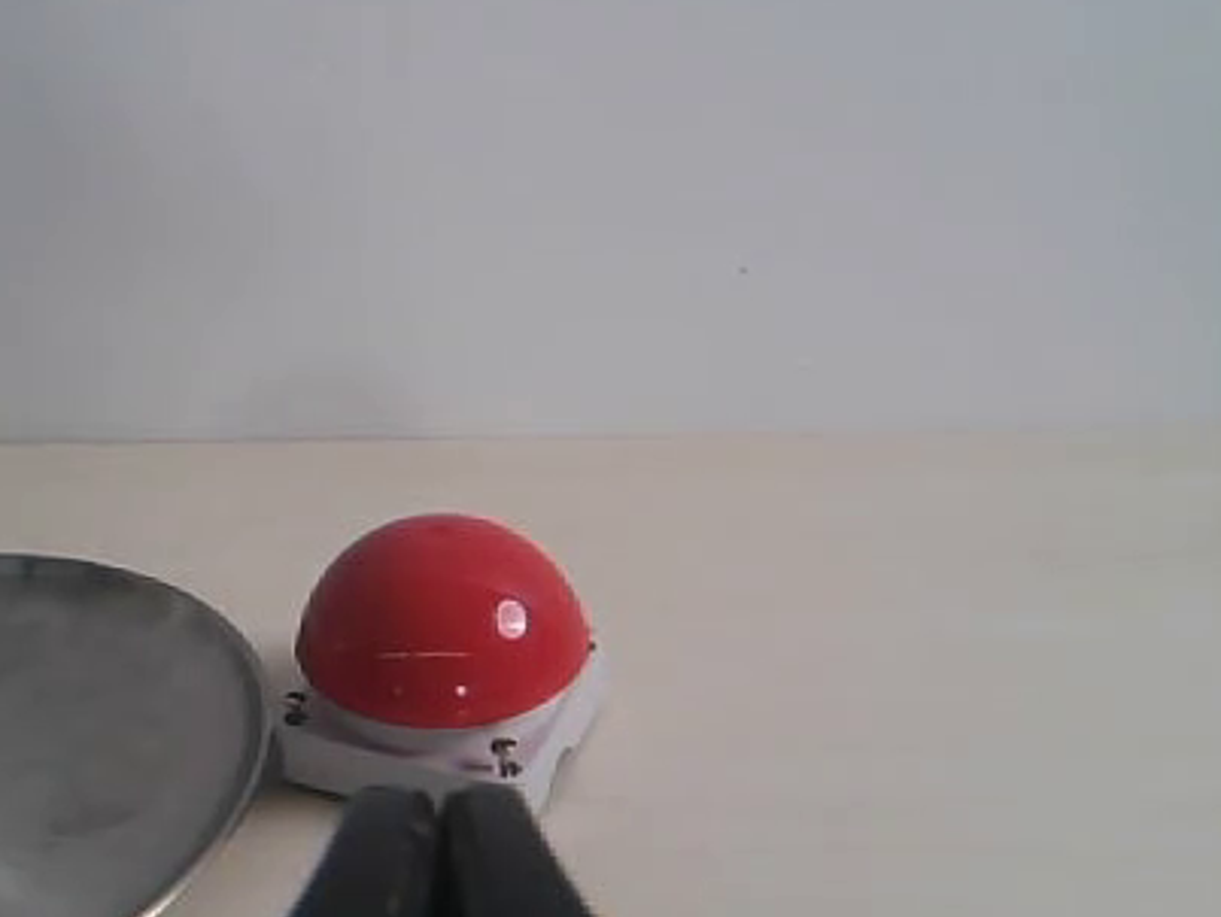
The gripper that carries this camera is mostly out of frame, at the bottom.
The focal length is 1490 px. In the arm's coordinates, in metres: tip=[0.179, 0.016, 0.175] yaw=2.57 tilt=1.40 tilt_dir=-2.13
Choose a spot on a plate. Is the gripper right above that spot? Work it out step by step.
Plate: pixel (147, 876)
Going straight down, the gripper lands: below the picture
Error right in the picture ~ -0.090 m
Error up in the picture ~ 0.232 m
Picture right, in the arm's axes = (cos(yaw), sin(yaw)) = (cos(2.57), sin(2.57)) = (-0.841, 0.541)
Picture up, in the arm's axes = (-sin(yaw), cos(yaw)) = (-0.541, -0.841)
Move = error right * picture right + error up * picture up = -0.090 * (-0.841, 0.541) + 0.232 * (-0.541, -0.841) = (-0.050, -0.244) m
New position = tip + move = (0.179, 0.016) + (-0.050, -0.244) = (0.129, -0.228) m
Distance to move = sqrt((-0.050)**2 + (-0.244)**2) = 0.249 m
Lined up (within 0.02 m)? 0.249 >= 0.02, so no
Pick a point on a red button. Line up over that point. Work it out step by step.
Red button: pixel (441, 620)
Going straight down, the gripper lands: below the picture
Error right in the picture ~ -0.001 m
Error up in the picture ~ 0.281 m
Picture right, in the arm's axes = (cos(yaw), sin(yaw)) = (cos(2.57), sin(2.57)) = (-0.841, 0.541)
Picture up, in the arm's axes = (-sin(yaw), cos(yaw)) = (-0.541, -0.841)
Move = error right * picture right + error up * picture up = -0.001 * (-0.841, 0.541) + 0.281 * (-0.541, -0.841) = (-0.151, -0.237) m
New position = tip + move = (0.179, 0.016) + (-0.151, -0.237) = (0.028, -0.221) m
Distance to move = sqrt((-0.151)**2 + (-0.237)**2) = 0.281 m
Lined up already (within 0.02 m)? 0.281 >= 0.02, so no
